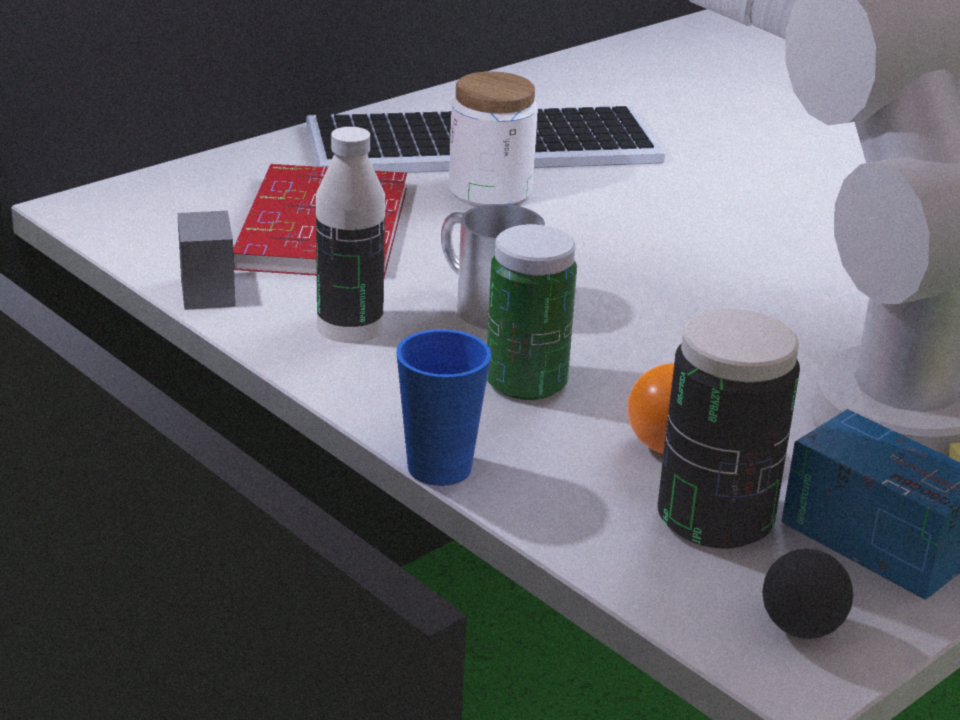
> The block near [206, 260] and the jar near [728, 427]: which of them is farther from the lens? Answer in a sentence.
Checking the block near [206, 260] against the jar near [728, 427], the farther from the camera turns out to be the block.
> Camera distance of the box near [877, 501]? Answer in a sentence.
The distance between the lens and the box near [877, 501] is 1089 millimetres.
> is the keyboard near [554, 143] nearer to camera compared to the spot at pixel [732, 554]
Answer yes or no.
No.
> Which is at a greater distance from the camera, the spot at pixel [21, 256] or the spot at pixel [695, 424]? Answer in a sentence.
Between the spot at pixel [21, 256] and the spot at pixel [695, 424], the greater distance from the camera belongs to the spot at pixel [21, 256].
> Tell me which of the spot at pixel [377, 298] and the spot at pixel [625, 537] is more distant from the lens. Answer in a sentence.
Of the spot at pixel [377, 298] and the spot at pixel [625, 537], the more distant from the viewpoint is the spot at pixel [377, 298].
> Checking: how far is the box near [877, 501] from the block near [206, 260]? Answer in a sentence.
The block near [206, 260] lies at a distance from the box near [877, 501] of about 593 millimetres.
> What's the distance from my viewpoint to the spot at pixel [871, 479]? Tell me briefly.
The depth of the spot at pixel [871, 479] is 1086 millimetres.
